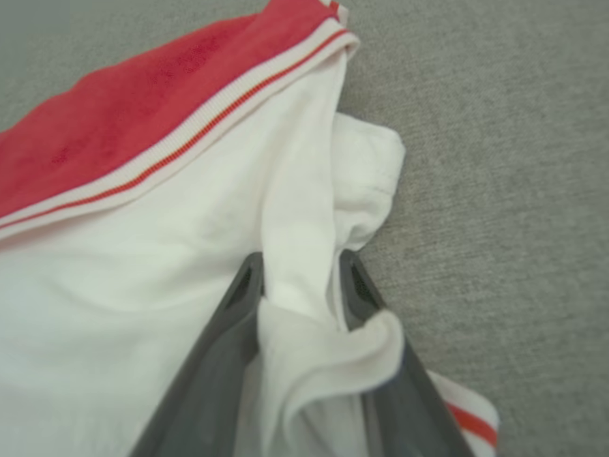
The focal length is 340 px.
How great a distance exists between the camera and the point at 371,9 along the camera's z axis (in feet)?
0.495

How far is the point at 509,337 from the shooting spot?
0.263 feet

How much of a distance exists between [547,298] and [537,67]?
0.270 feet

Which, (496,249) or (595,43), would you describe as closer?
(496,249)

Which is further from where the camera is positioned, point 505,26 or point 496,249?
point 505,26

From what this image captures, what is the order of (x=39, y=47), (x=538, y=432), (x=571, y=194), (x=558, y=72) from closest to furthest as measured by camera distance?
1. (x=538, y=432)
2. (x=571, y=194)
3. (x=558, y=72)
4. (x=39, y=47)

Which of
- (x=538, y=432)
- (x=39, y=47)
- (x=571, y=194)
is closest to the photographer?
(x=538, y=432)

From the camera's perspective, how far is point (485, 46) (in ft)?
0.414

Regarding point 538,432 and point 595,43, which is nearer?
point 538,432

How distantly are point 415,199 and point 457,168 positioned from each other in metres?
0.017

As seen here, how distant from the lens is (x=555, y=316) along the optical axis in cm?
8.1

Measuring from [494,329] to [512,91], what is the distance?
0.262 ft

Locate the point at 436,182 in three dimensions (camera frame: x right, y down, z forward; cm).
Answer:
(3.9, -1.4, 10.2)

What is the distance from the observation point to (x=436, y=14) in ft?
0.461

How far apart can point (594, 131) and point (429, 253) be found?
64 mm

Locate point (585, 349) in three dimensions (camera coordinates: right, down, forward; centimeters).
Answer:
(6.4, 2.7, 7.7)

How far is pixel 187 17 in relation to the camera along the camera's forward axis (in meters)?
0.184

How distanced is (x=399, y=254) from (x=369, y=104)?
0.194 ft

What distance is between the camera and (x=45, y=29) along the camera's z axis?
0.232 metres

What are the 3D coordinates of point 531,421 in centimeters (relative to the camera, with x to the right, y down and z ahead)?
(4.9, 4.2, 7.2)

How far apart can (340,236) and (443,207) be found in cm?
3.1

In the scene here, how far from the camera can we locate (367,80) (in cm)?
12.8

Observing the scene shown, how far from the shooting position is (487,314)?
0.083 m
